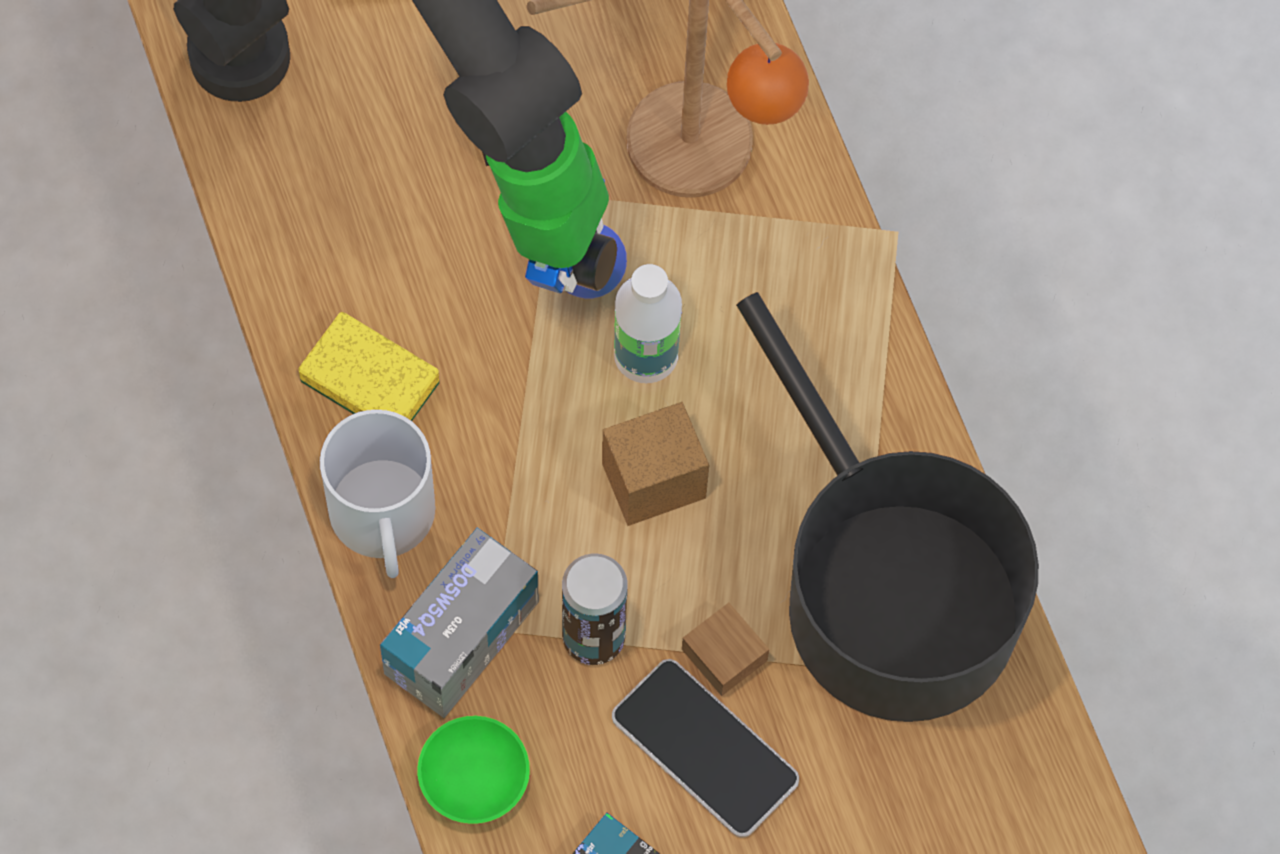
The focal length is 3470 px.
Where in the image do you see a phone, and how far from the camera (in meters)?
[705, 748], 2.870 meters

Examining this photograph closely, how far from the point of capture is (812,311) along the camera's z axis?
9.939ft

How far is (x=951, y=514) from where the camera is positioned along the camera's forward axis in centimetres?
294.7

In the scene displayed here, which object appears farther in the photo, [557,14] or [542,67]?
[557,14]

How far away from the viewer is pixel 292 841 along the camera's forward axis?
355.3 centimetres

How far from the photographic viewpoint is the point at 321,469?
285.0 centimetres

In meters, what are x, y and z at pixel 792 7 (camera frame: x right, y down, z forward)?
(0.173, -0.476, 3.935)

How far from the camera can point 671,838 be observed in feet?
9.346

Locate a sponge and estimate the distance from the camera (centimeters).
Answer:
(367, 371), 297.4 centimeters

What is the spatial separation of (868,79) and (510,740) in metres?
1.279

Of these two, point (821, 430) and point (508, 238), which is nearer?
point (821, 430)

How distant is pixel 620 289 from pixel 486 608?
29.7cm

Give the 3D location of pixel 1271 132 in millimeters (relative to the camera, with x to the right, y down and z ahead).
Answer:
(708, -330, 3885)

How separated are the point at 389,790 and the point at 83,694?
337 millimetres

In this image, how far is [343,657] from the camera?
3629 mm

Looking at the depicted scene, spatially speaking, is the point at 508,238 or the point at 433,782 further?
the point at 508,238

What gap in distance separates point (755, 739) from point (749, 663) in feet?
0.208

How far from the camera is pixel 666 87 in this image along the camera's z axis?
3098 mm

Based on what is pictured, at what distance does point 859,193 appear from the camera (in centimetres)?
307.7
